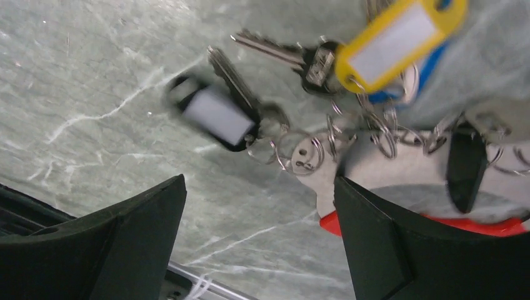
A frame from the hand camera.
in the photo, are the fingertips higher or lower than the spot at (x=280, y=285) In the photo, the fingertips appear higher than the spot at (x=280, y=285).
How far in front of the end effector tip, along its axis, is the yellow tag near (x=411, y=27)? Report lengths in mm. The remaining forward travel before the fingers are even with the yellow tag near (x=411, y=27) is 10 millimetres.
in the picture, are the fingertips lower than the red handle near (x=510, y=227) No.
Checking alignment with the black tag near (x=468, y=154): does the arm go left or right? With respect to the fingers, the black tag near (x=468, y=154) is located on the right.
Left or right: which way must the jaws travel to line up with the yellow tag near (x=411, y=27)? The yellow tag near (x=411, y=27) lies to the gripper's right.
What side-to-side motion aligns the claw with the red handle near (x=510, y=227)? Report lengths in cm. The left/right displacement of the red handle near (x=510, y=227) relative to the tool tip is 14.3 centimetres right.
